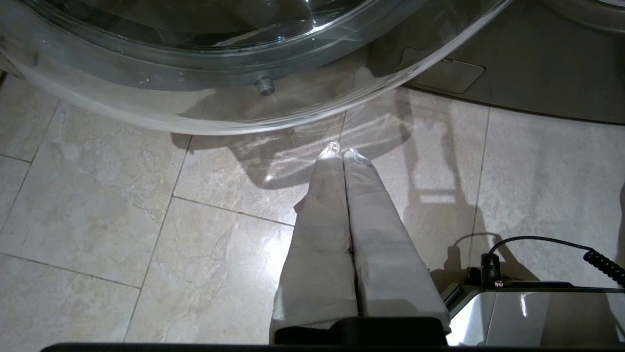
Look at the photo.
Point (165,267) nearer to the lens than point (512,311)? True or false? -> False
how far away is point (165,267) from point (512,311) -> 65.1cm
Find out if point (523,77) is farther than 110cm from the camera
True or false? -> False
the depth at point (495,67)? -> 62.3cm
Give me the depth of point (106,130). -> 75.8cm
